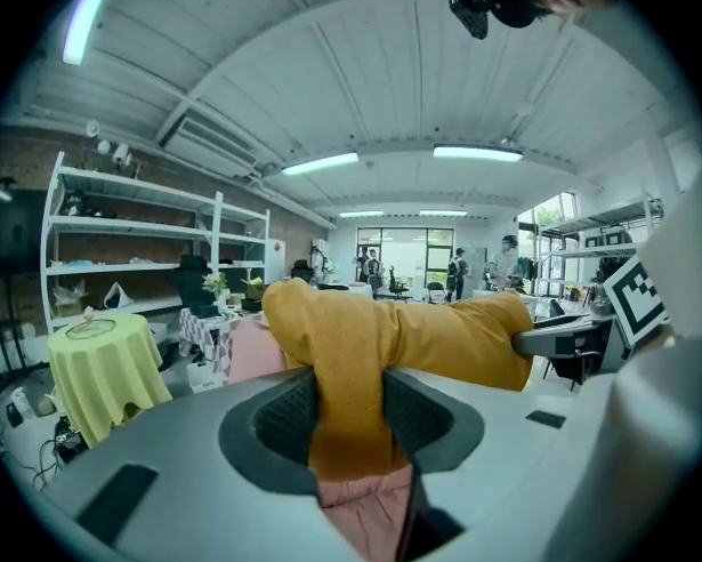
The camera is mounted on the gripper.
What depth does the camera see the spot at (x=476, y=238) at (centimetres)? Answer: 457.0
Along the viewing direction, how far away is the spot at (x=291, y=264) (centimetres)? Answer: 437.2
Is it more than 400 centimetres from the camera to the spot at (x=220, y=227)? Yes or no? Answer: No.
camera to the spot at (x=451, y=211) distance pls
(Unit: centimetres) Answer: 390.4
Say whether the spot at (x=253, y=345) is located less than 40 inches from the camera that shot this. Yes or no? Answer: Yes.
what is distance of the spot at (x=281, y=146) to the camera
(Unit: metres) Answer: 2.174
